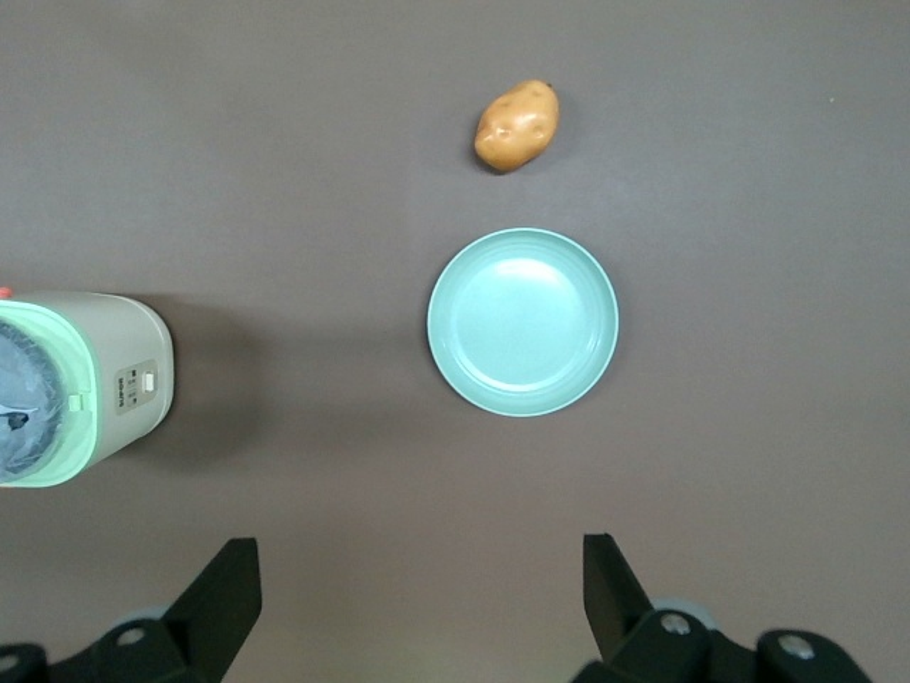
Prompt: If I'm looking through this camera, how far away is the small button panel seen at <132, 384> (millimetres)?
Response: 517 mm.

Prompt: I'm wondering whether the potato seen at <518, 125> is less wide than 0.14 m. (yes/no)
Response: yes

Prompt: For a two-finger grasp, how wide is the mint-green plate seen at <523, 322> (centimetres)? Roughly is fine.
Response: Approximately 20 cm.

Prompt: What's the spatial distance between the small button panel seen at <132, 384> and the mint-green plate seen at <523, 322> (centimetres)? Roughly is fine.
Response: About 39 cm apart.

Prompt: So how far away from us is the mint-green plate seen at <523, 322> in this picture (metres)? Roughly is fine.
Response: I'd say 0.59 m.

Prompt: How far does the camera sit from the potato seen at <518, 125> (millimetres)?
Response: About 516 mm.

